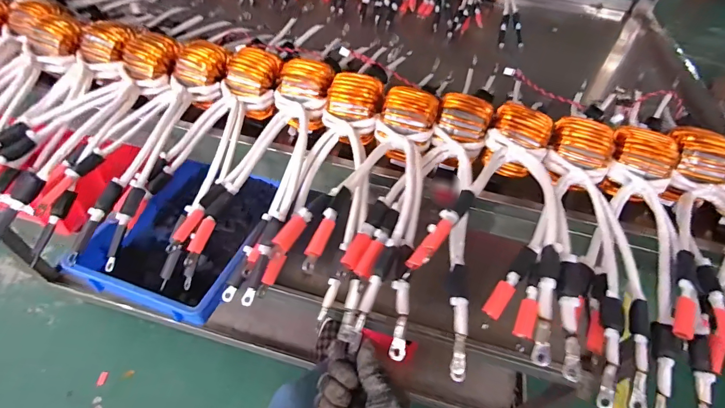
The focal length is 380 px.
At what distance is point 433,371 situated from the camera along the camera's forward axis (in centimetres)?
110.2

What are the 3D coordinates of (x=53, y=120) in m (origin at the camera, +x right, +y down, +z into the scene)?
(-0.374, -0.101, 0.459)

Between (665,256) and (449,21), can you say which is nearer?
(665,256)

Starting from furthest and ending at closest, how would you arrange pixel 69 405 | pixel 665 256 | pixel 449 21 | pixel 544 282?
pixel 69 405 > pixel 449 21 > pixel 665 256 > pixel 544 282

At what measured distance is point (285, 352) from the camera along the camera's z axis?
3.769ft

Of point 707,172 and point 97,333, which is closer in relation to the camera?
point 707,172

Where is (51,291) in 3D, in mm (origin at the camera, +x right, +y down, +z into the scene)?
(-1014, 286, 1239)

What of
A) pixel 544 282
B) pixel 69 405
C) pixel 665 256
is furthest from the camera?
pixel 69 405

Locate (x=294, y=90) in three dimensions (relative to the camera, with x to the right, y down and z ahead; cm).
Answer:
(-8.7, -14.6, 48.8)

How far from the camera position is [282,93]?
48.1 cm

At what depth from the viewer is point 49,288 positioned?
123.5cm

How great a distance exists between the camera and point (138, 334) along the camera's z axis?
1.184 m

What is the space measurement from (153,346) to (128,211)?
96.9cm

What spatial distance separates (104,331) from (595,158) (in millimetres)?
1390

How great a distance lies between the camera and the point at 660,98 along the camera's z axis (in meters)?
0.487

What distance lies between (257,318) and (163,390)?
33.0cm

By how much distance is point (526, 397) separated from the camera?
1.051m

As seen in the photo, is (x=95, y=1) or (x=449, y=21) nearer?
(x=95, y=1)

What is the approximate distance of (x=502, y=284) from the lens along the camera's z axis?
35.1 cm

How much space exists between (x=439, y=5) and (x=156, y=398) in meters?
1.291

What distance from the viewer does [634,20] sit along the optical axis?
0.905m

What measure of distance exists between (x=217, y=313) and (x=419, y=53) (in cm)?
93.6

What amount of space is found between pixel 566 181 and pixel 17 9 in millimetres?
744
